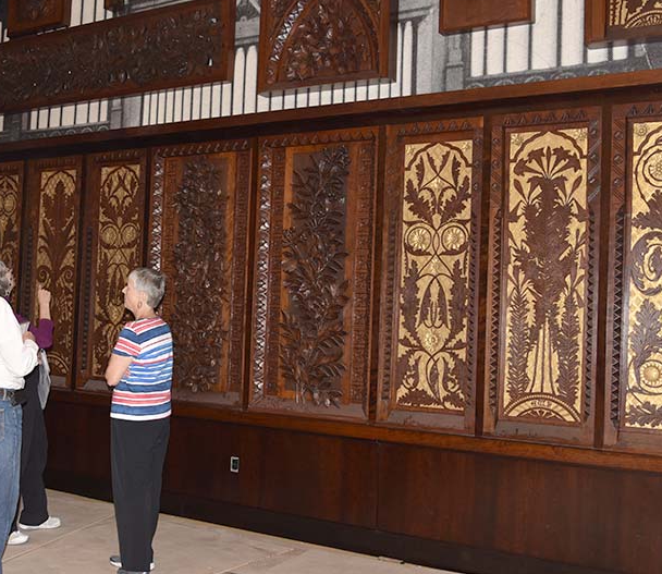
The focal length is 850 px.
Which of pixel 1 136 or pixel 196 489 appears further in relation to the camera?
pixel 1 136

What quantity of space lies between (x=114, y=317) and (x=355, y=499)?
2.21 m

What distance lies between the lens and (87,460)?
5.97 metres

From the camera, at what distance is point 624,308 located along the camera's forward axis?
423 centimetres

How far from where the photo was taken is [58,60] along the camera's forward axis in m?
6.43

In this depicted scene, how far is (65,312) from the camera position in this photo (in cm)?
619

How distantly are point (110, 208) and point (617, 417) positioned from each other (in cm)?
370

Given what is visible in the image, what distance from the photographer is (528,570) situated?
14.3ft

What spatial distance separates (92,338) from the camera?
6.04 m

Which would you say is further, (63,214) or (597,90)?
(63,214)

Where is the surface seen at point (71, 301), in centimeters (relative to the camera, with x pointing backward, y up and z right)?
(-617, -10, -190)

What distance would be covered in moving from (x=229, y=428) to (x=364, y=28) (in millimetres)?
2578

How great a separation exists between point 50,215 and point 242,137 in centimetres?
181

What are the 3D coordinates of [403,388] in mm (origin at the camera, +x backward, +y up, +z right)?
(-4788, -570, 408)

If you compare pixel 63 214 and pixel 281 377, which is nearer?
pixel 281 377

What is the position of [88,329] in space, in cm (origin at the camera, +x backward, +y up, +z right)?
(-607, -30, -174)

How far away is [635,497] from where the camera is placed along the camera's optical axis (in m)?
4.11

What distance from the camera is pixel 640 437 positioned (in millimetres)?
4153

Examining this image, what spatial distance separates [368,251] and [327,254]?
0.90 feet

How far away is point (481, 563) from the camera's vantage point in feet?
14.7

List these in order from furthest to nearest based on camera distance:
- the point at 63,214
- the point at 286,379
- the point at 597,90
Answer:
the point at 63,214 > the point at 286,379 > the point at 597,90

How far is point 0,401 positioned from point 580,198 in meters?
2.93

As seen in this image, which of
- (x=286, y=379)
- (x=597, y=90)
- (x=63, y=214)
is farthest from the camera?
(x=63, y=214)
